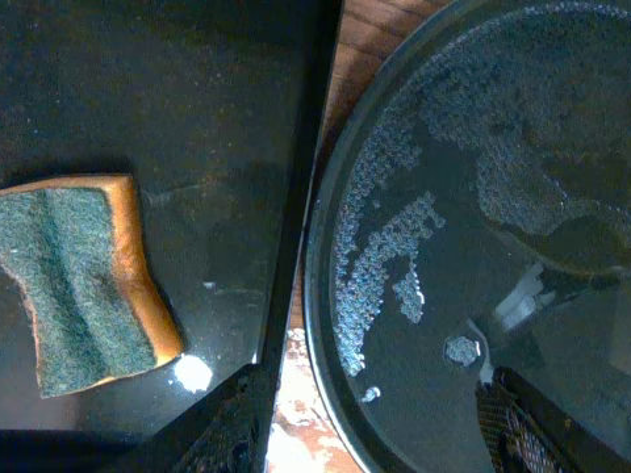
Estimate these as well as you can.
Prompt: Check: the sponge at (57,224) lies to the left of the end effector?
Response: Yes

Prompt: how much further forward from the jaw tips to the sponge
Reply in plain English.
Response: 0.088 metres more.

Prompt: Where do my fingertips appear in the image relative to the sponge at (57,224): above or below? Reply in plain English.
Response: The fingertips appear below the sponge at (57,224) in the image.

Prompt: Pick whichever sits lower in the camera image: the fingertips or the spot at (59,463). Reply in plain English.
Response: The spot at (59,463) is lower in the camera image.

